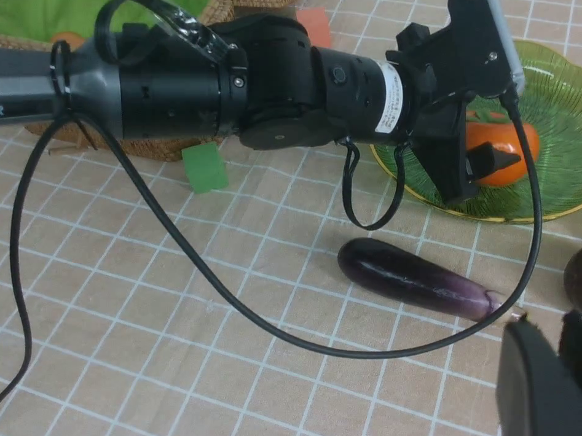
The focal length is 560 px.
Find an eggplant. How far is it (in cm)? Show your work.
Location: (389, 271)
Endpoints: (409, 304), (428, 261)
Size in the image = sqrt((428 - 409)^2 + (304 - 261)^2) = 47 px
Physical size ≈ 3.9 cm
Depth = focal length * physical size / size in the image = 560 * 3.9 / 47 = 46.5 cm
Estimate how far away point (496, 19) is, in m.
0.346
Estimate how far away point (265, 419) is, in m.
0.440
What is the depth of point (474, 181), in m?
0.420
